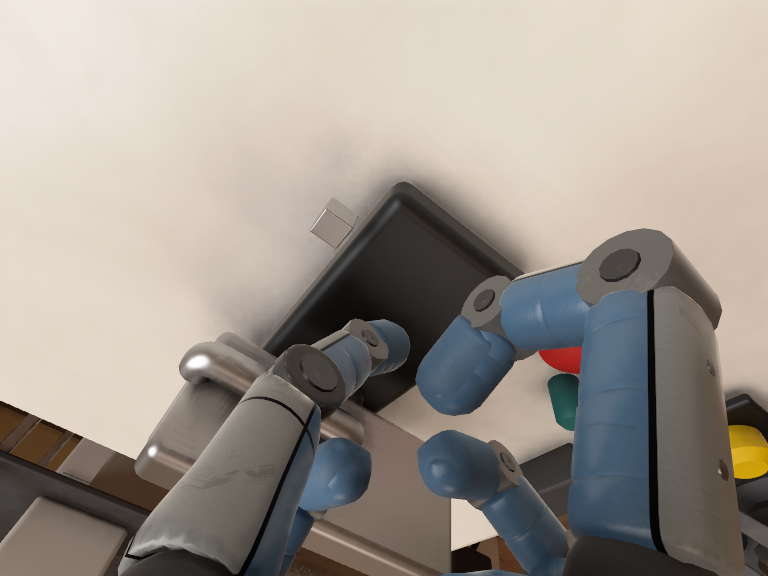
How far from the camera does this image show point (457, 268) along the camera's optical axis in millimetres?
213

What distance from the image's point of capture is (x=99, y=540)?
690 millimetres

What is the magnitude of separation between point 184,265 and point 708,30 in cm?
30.3

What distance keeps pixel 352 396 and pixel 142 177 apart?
0.188 meters

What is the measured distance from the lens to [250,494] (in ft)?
0.162

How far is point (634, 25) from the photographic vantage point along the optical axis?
16.4 centimetres

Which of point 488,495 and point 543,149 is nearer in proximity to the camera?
point 488,495

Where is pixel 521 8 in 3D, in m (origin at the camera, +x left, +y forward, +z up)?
(-0.057, 0.165, 0.115)

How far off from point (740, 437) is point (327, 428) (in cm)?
27.9

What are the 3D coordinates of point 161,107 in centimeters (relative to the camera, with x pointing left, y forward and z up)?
(11.7, 21.1, 9.5)

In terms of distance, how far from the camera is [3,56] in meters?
0.206

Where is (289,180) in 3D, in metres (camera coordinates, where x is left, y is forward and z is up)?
(0.053, 0.226, 0.060)

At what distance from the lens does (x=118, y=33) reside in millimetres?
192

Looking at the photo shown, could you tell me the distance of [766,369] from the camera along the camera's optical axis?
261mm

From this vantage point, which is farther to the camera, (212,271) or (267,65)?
(212,271)

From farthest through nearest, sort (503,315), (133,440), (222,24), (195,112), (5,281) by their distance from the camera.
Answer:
(133,440), (5,281), (195,112), (222,24), (503,315)

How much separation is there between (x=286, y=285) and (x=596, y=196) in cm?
19.3

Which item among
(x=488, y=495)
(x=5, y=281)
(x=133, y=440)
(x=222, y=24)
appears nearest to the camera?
(x=488, y=495)

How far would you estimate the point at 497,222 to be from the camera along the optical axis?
22.4cm

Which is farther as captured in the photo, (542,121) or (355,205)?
(355,205)

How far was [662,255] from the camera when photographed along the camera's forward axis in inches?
2.22

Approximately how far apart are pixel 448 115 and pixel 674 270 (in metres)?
0.161

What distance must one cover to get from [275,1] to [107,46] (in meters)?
0.090
